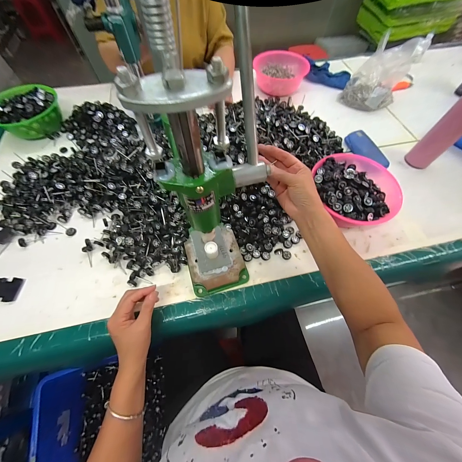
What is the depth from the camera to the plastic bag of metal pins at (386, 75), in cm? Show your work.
Edge pixels: (341, 102), (433, 34)
Real span parallel to the image plane ~ 38.9 cm
Apparent span = sqrt((433 - 341)**2 + (102 - 34)**2) = 114 px
Focal length ~ 200 px
Distance = focal length * real span / apparent span = 200 * 38.9 / 114 = 68.2 cm
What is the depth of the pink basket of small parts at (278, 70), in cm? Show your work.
Edge pixels: (253, 68), (310, 68)
Real span parallel to the image plane ~ 21.2 cm
Apparent span = 310 - 253 = 57 px
Distance = focal length * real span / apparent span = 200 * 21.2 / 57 = 74.4 cm
